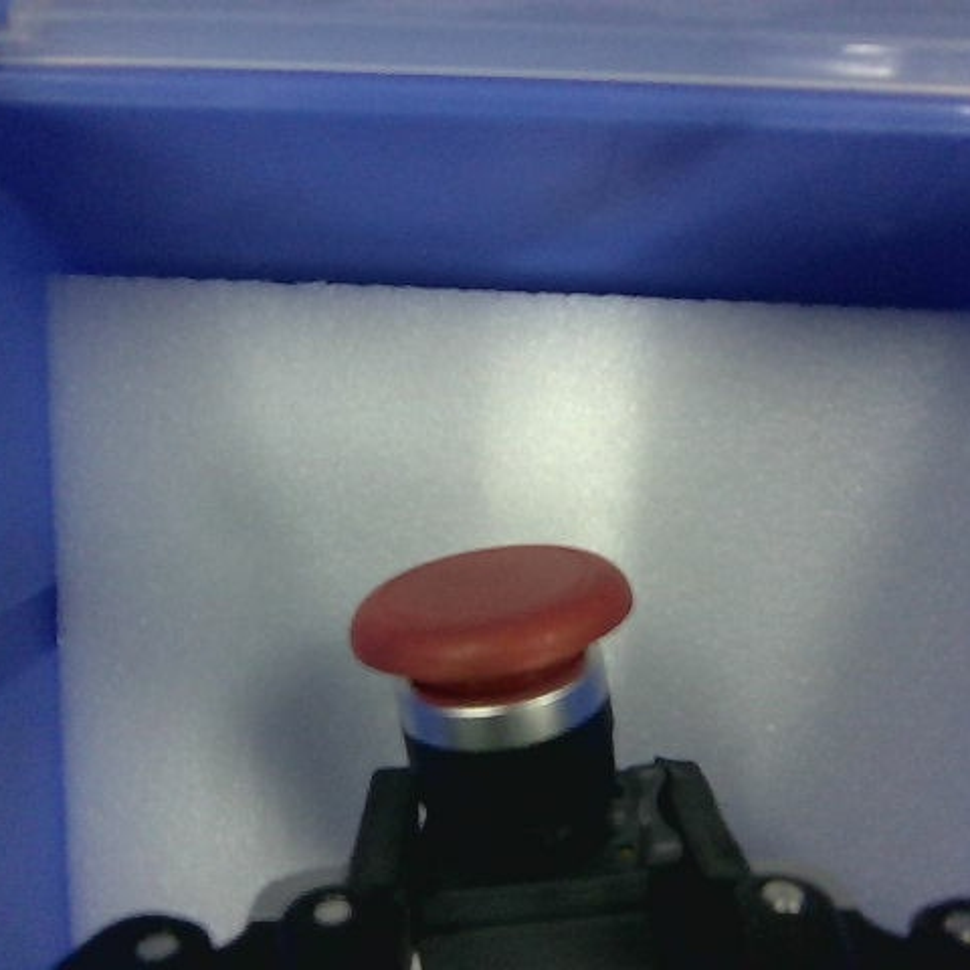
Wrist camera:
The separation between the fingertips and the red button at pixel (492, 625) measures 5 cm.
